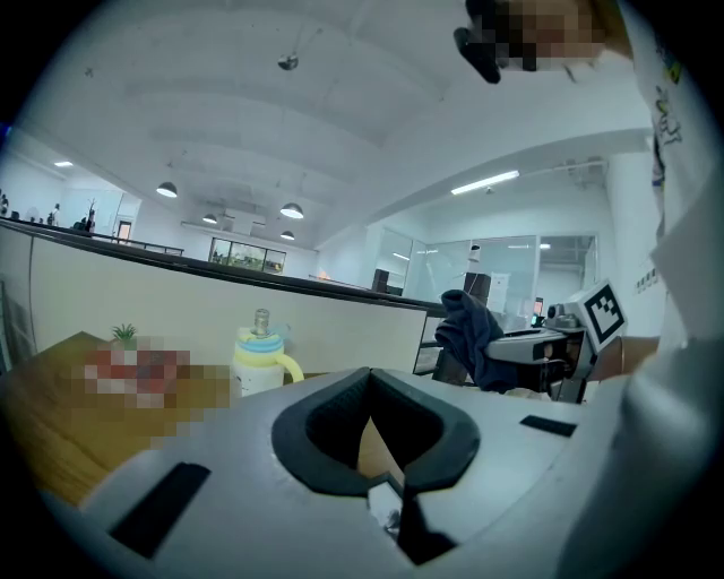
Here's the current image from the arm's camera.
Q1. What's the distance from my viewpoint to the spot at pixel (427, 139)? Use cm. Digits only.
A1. 161

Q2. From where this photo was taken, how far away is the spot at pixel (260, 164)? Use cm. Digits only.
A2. 299

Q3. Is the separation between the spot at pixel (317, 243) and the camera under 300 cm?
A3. No.

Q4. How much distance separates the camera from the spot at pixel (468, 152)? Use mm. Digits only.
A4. 1127

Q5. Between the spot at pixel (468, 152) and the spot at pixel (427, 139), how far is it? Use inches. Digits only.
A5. 31

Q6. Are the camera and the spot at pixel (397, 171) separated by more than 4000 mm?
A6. No.

